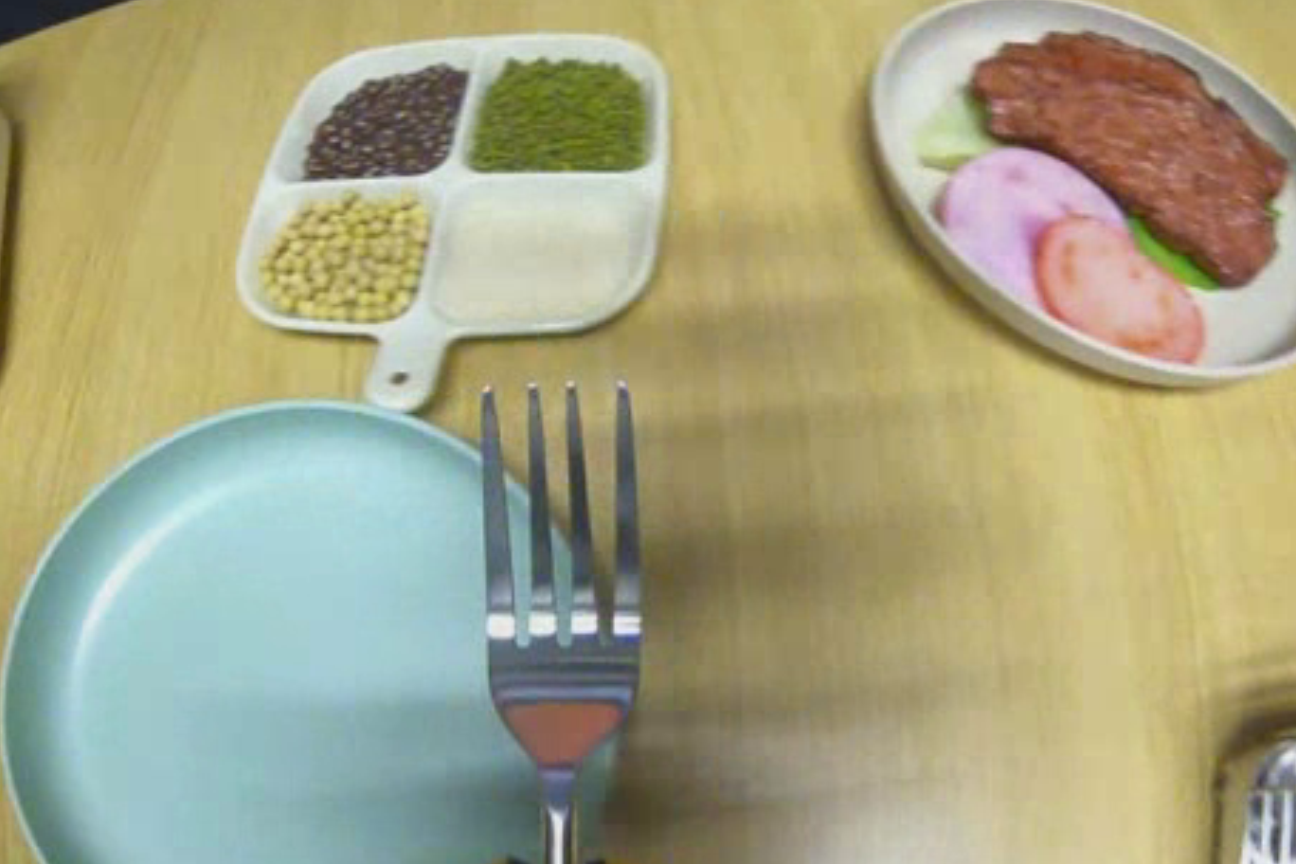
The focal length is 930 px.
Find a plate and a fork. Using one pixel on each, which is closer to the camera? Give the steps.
Plate: pixel (1277, 314), depth ≈ 26.5 cm
Fork: pixel (544, 706), depth ≈ 14.8 cm
Depths: 14.8 < 26.5
Closer to the camera: fork
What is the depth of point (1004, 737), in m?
0.247
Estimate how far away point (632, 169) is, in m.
0.330
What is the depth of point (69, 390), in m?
0.349
